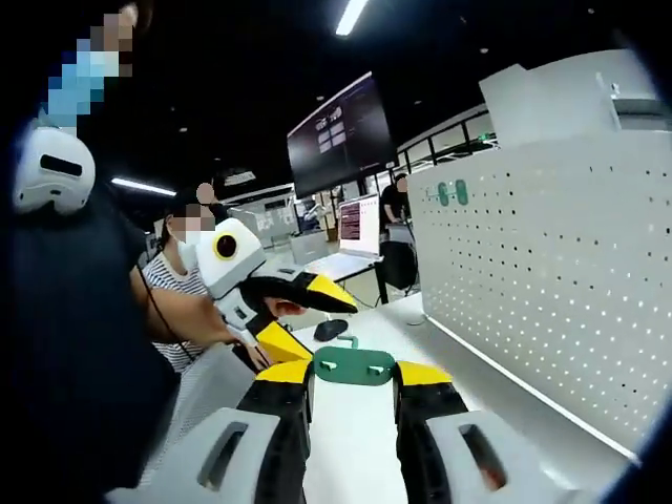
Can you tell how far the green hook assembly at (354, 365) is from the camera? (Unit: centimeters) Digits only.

10.9

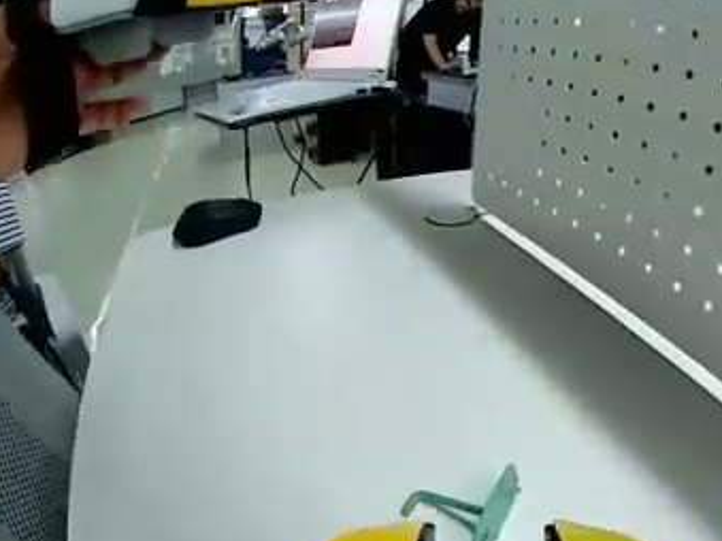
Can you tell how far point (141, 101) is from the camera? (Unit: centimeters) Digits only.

22.3

